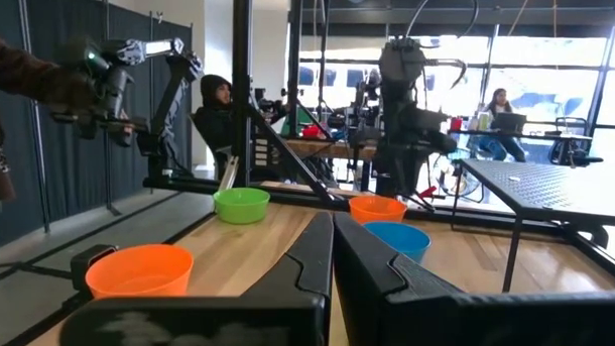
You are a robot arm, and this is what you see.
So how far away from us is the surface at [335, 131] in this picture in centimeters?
about 185.1cm
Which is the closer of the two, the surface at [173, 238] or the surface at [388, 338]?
the surface at [388, 338]
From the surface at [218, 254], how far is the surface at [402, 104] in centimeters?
about 39.8cm
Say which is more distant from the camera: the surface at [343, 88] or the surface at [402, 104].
the surface at [343, 88]
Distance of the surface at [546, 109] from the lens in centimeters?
about 362.7cm
